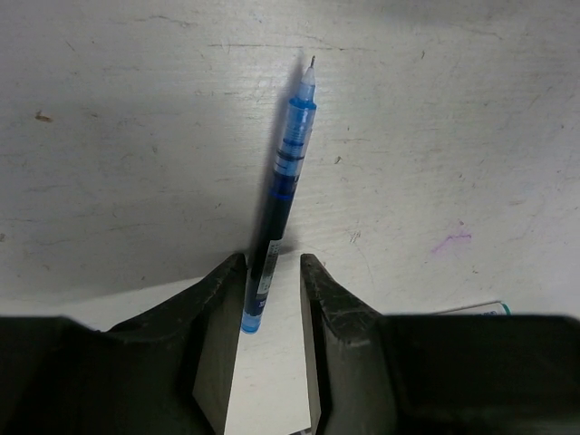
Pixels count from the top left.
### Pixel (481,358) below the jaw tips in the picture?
Yes.

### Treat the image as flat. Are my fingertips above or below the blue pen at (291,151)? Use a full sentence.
In the image, the fingertips are below the blue pen at (291,151).

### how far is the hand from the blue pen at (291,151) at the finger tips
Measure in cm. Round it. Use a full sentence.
The gap between the jaw tips and the blue pen at (291,151) is about 5 cm.

